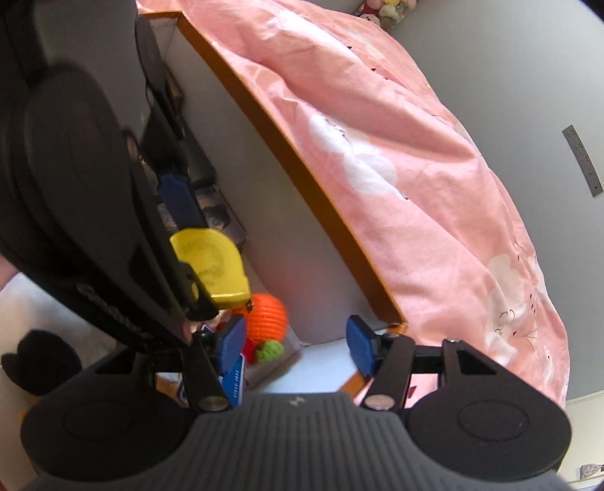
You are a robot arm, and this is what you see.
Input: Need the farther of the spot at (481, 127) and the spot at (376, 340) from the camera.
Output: spot at (481, 127)
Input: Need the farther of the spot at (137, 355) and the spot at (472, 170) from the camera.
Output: spot at (472, 170)
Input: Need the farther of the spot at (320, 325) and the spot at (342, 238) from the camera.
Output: spot at (320, 325)
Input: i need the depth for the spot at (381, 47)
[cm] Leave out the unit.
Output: 61.5
